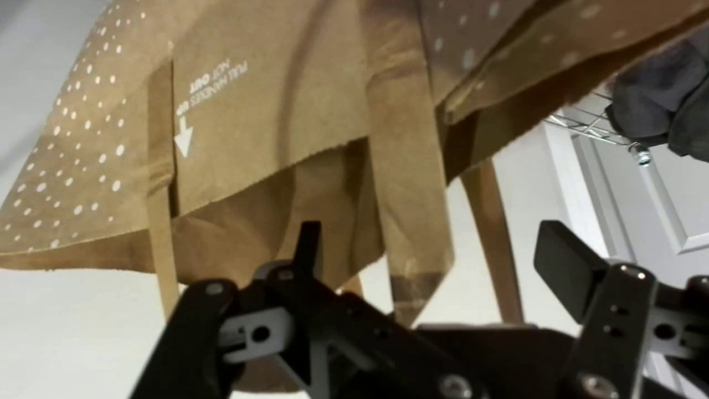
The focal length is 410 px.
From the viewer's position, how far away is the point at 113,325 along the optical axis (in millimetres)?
543

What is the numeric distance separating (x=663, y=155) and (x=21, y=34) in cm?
159.2

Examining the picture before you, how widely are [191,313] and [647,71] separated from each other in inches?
19.41

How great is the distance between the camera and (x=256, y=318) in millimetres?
111

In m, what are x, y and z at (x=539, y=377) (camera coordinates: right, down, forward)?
(0.037, 0.036, 0.081)

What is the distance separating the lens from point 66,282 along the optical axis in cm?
56.2

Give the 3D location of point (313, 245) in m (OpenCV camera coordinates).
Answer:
(-0.015, 0.015, 0.137)

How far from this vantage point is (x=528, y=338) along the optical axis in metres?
0.09

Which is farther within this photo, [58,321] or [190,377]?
[58,321]

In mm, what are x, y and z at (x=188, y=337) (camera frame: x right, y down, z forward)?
(-37, 31, 91)

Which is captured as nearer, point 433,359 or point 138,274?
point 433,359

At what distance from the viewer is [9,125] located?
67.6cm

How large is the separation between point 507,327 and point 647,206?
1319 mm

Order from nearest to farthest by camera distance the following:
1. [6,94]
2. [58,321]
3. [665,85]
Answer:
[665,85], [58,321], [6,94]

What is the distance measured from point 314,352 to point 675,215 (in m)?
1.35

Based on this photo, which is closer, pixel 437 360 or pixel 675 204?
pixel 437 360

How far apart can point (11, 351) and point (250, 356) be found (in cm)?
58.4

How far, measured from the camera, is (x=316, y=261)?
0.439 ft

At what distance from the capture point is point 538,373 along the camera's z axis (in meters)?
0.08

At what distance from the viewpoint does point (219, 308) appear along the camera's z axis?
10.1 centimetres

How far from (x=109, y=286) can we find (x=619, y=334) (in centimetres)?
63.3

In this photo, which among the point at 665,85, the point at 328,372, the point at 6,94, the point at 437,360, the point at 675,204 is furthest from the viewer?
the point at 675,204

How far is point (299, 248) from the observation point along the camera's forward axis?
13.4cm
